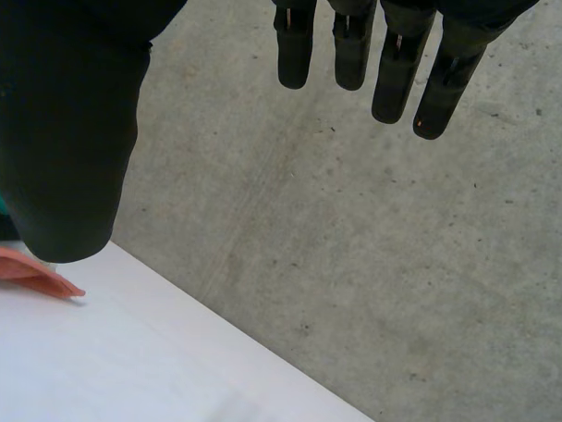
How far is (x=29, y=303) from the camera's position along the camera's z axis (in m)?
0.47

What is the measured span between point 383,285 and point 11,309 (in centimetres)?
55.5

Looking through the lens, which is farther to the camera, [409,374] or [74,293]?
[409,374]

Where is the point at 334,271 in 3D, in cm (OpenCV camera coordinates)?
(9.8, 11.2, 67.4)

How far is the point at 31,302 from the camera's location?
478mm

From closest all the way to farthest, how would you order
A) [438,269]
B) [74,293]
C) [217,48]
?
1. [74,293]
2. [438,269]
3. [217,48]

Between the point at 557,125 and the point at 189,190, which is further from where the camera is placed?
the point at 189,190

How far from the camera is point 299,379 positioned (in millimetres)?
650

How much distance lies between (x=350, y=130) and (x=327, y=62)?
0.14m

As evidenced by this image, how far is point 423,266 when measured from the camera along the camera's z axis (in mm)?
632

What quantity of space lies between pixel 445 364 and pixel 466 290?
0.13m

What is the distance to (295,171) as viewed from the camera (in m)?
0.70

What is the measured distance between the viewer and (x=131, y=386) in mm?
427

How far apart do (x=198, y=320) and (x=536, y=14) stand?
0.78 meters

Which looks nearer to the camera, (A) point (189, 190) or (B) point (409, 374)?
(B) point (409, 374)

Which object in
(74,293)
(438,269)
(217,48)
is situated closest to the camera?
(74,293)

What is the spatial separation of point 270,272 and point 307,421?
26.4cm

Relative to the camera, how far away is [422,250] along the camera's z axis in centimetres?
63.3

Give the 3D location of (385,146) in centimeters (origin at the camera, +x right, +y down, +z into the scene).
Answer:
(18.9, -11.6, 65.5)

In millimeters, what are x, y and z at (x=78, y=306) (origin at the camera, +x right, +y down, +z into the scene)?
(-292, 138, 519)

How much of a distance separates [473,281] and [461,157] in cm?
21.1

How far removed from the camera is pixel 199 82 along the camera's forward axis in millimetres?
759

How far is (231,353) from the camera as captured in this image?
61.5 cm
